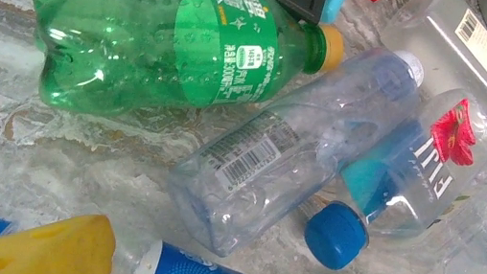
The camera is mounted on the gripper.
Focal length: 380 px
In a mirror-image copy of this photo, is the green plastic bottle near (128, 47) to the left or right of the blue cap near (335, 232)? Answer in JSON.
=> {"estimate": "right"}
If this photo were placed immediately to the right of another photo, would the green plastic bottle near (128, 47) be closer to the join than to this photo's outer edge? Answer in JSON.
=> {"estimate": "yes"}
